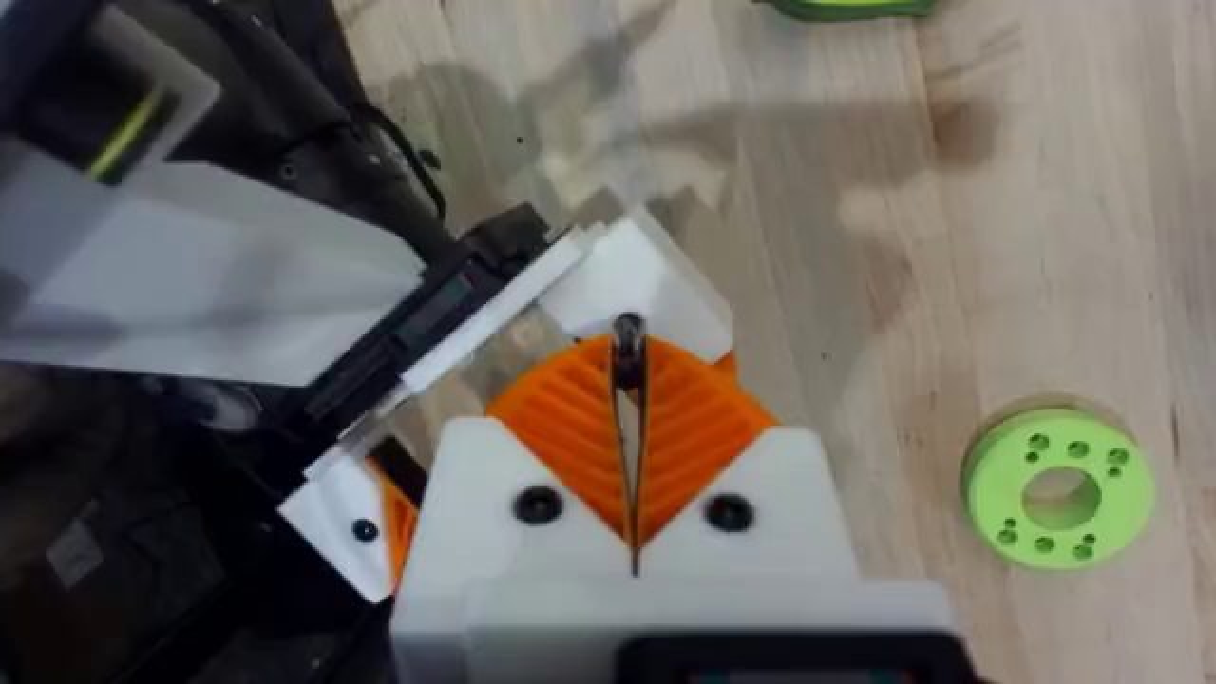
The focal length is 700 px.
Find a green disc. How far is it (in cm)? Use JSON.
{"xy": [1057, 523], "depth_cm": 37.4}
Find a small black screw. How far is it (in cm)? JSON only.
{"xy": [728, 510], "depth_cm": 12.5}
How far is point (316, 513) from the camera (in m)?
0.257
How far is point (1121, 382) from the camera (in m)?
0.364
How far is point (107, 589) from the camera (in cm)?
161.5
